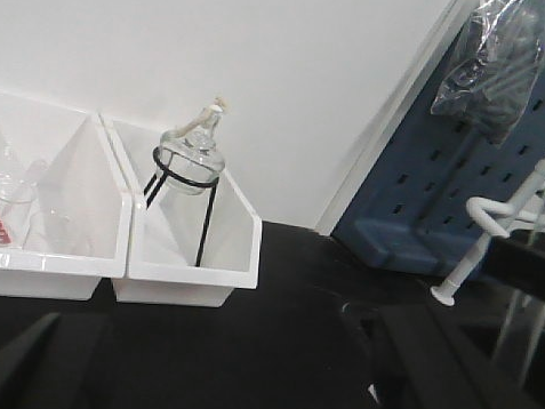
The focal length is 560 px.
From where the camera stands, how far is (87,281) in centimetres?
54.1

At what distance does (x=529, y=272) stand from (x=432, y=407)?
0.20 m

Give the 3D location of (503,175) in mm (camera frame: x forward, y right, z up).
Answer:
(1054, 419, 53)

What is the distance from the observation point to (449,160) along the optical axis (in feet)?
3.16

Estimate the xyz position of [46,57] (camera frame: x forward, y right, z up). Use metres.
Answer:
(0.613, -0.249, 0.162)

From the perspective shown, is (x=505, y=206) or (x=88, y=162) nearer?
(x=88, y=162)

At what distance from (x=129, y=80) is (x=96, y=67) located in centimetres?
4.2

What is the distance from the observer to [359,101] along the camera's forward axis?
84.3 centimetres

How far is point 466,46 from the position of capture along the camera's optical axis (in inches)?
31.10

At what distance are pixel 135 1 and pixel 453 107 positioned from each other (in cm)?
44.6

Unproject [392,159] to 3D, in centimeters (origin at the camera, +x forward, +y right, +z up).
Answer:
(90.2, 18.9, 7.1)

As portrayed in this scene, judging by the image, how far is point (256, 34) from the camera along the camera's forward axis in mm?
706

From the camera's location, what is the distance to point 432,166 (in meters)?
0.95

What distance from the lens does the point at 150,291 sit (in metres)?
0.59

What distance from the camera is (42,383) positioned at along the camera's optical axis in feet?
0.29

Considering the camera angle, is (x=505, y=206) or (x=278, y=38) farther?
(x=505, y=206)

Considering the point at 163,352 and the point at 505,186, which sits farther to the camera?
the point at 505,186

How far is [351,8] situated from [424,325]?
690 mm

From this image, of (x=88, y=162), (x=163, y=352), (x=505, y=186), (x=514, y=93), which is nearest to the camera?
(x=163, y=352)

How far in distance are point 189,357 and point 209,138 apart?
0.764ft

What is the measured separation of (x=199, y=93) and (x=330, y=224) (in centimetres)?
35.5

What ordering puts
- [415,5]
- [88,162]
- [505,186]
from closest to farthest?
[88,162]
[415,5]
[505,186]

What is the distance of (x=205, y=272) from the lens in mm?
589
